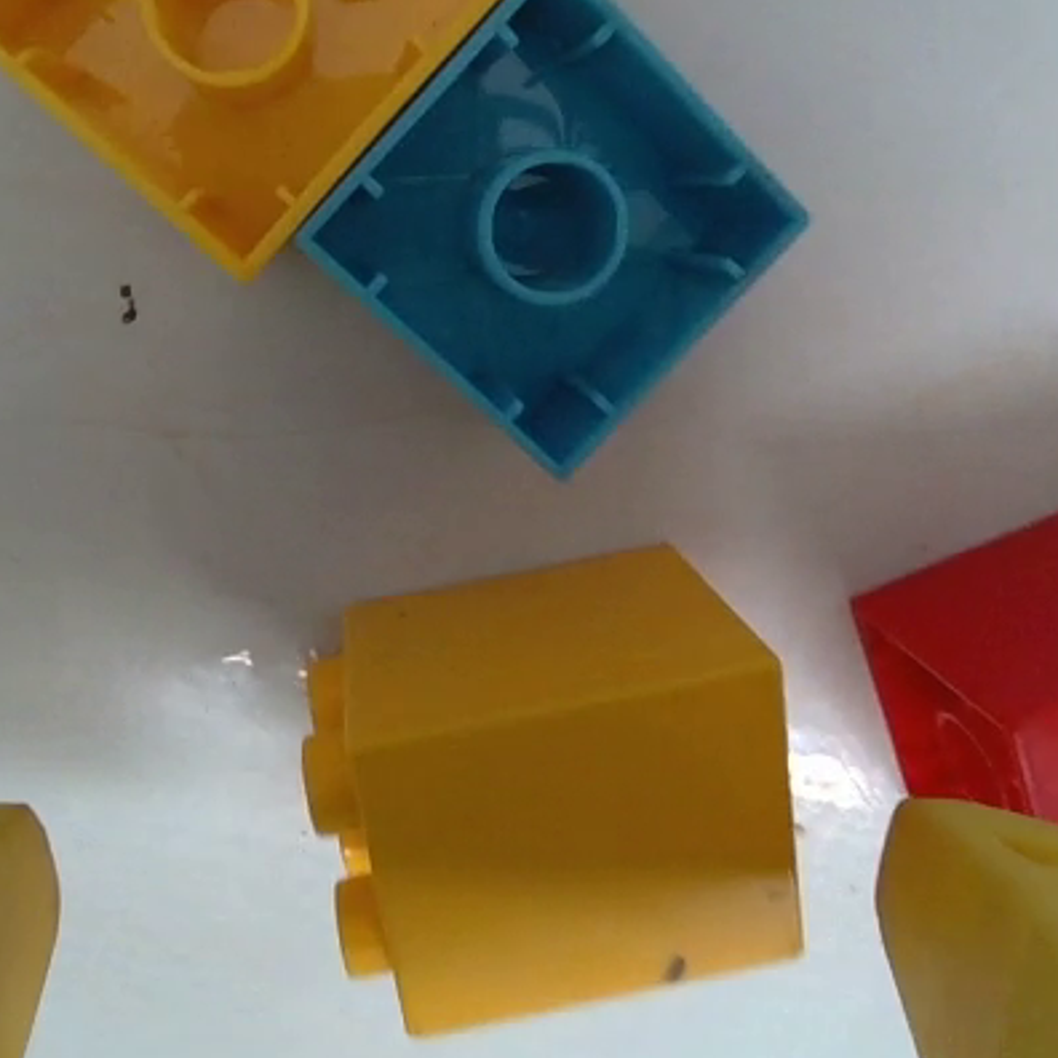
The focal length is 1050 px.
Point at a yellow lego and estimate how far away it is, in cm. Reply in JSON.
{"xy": [554, 792], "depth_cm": 9.1}
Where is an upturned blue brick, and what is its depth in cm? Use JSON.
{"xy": [554, 228], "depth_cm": 9.8}
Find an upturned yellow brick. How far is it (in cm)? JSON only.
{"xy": [263, 14], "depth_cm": 10.1}
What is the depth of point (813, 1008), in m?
0.140
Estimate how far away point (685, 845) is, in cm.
9.3
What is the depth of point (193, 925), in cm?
12.7
